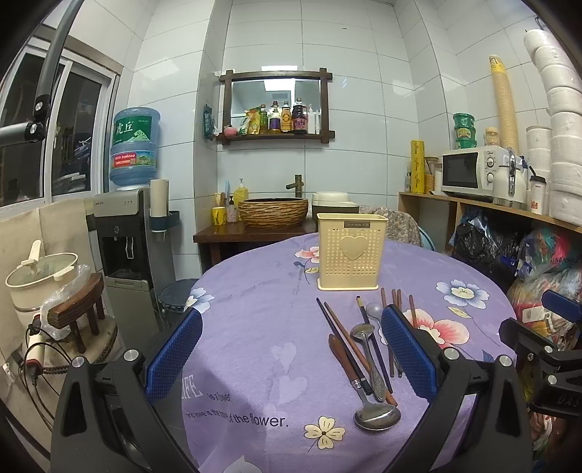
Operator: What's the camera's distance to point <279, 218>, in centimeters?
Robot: Looks like 106.5 cm.
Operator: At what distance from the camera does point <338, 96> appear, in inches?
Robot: About 50.5 in from the camera.
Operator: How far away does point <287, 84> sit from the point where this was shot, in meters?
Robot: I'd say 1.256 m.
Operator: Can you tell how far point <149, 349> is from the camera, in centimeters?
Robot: Estimated at 6.7 cm.
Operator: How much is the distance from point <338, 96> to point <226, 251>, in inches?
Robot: The distance is about 49.9 in.
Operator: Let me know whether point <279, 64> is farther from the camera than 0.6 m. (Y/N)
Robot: Y
